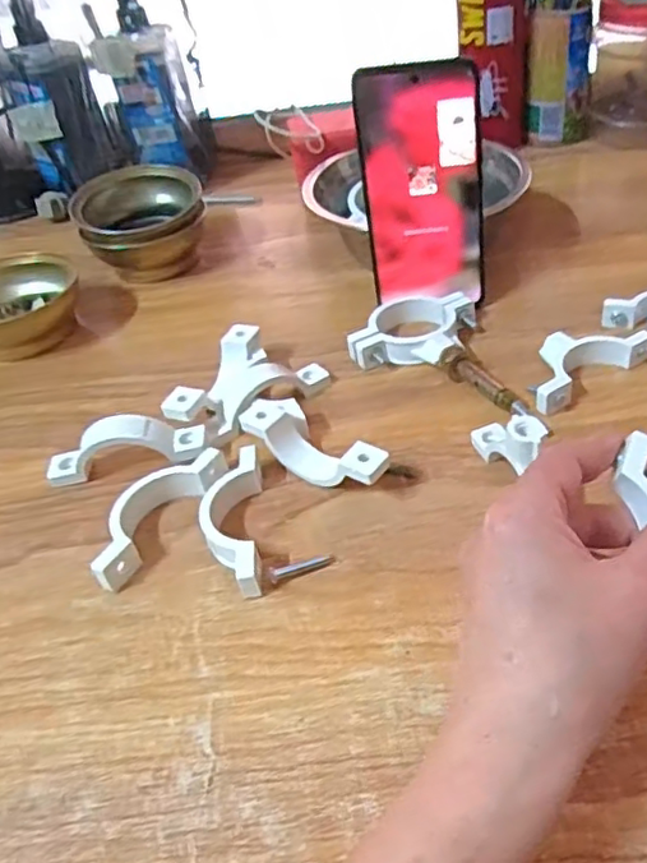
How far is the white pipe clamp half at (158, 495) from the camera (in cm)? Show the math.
Edge pixels: (215, 448), (96, 581)
Actual size across the line of sight ≈ 9.2 cm
Apparent size = √((215 − 96)² + (581 − 448)²) = 178 px
Focal length ≈ 720 px
Depth = focal length × actual size / apparent size = 720 × 9.2 / 178 = 37.2 cm
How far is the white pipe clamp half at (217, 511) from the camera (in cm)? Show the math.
Edge pixels: (245, 445), (246, 597)
Actual size across the line of sight ≈ 7.7 cm
Apparent size = √((246 − 245)² + (597 − 445)²) = 152 px
Depth = focal length × actual size / apparent size = 720 × 7.7 / 152 = 36.5 cm
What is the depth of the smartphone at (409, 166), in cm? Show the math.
Edge pixels: (417, 62), (427, 296)
Actual size across the line of sight ≈ 14.9 cm
Apparent size = √((427 − 417)² + (296 − 62)²) = 234 px
Depth = focal length × actual size / apparent size = 720 × 14.9 / 234 = 45.8 cm
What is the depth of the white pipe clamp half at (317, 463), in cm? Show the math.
Edge pixels: (246, 409), (377, 481)
Actual size across the line of sight ≈ 8.1 cm
Apparent size = √((377 − 246)² + (481 − 409)²) = 149 px
Depth = focal length × actual size / apparent size = 720 × 8.1 / 149 = 39.1 cm
